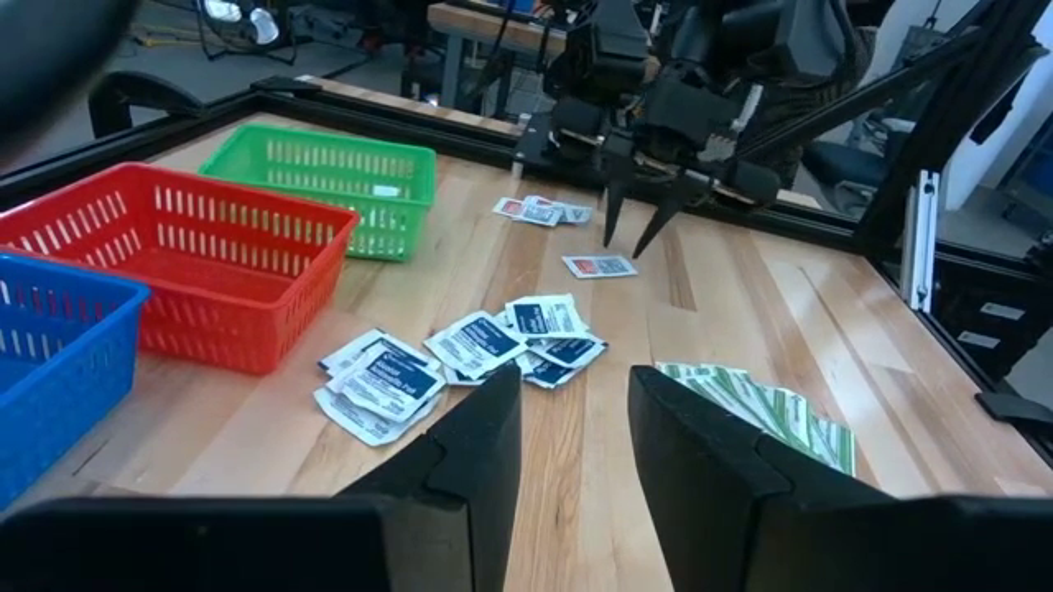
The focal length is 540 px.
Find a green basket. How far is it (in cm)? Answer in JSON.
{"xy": [364, 175], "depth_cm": 46.0}
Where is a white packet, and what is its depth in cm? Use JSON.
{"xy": [477, 344], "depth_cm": 33.5}
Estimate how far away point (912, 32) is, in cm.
332.0
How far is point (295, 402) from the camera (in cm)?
27.6
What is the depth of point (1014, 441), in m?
0.371
